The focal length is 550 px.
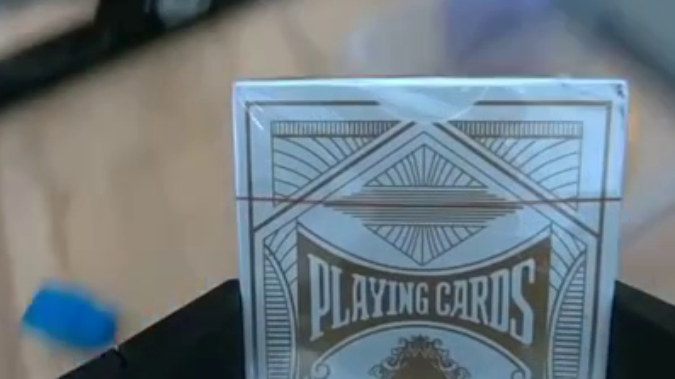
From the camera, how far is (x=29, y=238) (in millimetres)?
475

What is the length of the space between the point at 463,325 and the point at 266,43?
0.513 metres

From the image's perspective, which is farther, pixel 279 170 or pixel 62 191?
pixel 62 191

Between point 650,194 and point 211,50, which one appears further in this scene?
point 211,50

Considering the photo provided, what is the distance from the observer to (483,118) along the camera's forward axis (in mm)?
91

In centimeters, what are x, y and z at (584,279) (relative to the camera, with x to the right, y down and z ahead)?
(4.2, 1.5, 9.1)

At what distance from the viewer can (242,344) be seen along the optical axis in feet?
0.307

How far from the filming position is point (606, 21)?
473 mm

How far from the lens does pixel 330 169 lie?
0.307 ft

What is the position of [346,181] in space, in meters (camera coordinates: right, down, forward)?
(0.002, -0.001, 0.094)

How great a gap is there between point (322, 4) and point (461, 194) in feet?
1.760

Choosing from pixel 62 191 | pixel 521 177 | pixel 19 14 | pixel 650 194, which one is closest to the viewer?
pixel 521 177

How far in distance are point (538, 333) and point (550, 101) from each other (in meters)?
0.040

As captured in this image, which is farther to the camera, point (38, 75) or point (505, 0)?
point (38, 75)

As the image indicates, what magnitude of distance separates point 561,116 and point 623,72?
1.416 ft

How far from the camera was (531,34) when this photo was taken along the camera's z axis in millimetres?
499

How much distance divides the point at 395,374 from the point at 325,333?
1.5 cm

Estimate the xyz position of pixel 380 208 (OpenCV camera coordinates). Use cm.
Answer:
(0.7, 0.3, 9.4)

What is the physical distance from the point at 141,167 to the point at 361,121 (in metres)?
0.444

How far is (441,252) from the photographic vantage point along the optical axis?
0.094 metres

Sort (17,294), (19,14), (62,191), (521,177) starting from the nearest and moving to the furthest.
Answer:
(521,177) → (17,294) → (62,191) → (19,14)

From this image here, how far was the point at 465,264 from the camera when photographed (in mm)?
94

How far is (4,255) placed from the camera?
468mm
